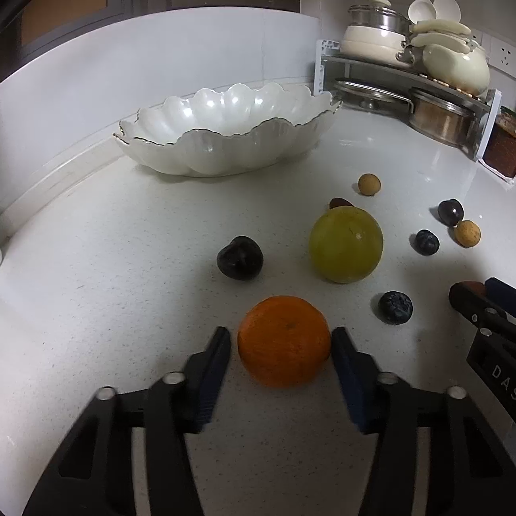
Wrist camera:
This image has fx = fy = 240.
(1) Which vertical direction in the frame gets the orange at pixel (283, 341) over to the dark plum?
Solution: Up
(2) Would you say the dark plum is narrower than 1 centimeter?
Solution: No
(3) In comparison to the orange at pixel (283, 341), how is the dark plum placed relative to the camera: closer or farther?
Solution: Farther
(4) With respect to the picture, does the orange at pixel (283, 341) head down or up to reach the large green fruit at pixel (345, 245)?
Solution: Up
(5) relative to the dark plum, is the large green fruit at pixel (345, 245) left or right in the picture?
Solution: Right
